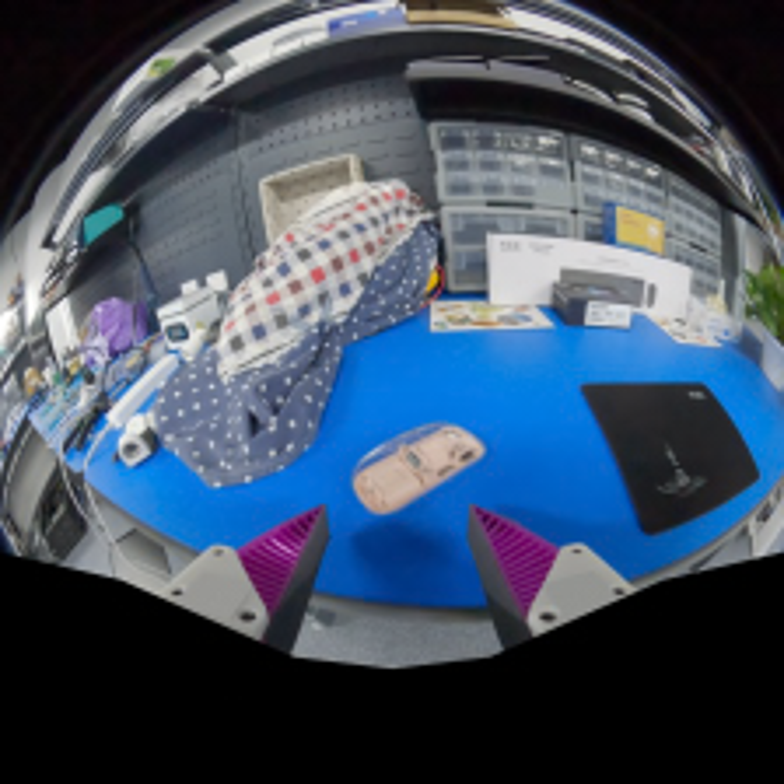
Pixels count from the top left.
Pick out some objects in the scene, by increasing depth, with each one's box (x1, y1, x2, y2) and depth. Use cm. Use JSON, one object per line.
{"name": "beige computer mouse", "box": [354, 427, 486, 514], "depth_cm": 23.6}
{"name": "polka dot cloth", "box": [154, 220, 438, 486], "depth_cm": 30.3}
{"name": "small black box", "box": [553, 284, 634, 329], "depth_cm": 43.8}
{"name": "clear plastic drawer cabinet", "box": [430, 122, 574, 210], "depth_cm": 46.1}
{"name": "clear plastic drawer cabinet", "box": [441, 206, 574, 290], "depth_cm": 54.4}
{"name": "beige woven basket", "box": [259, 154, 364, 245], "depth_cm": 67.2}

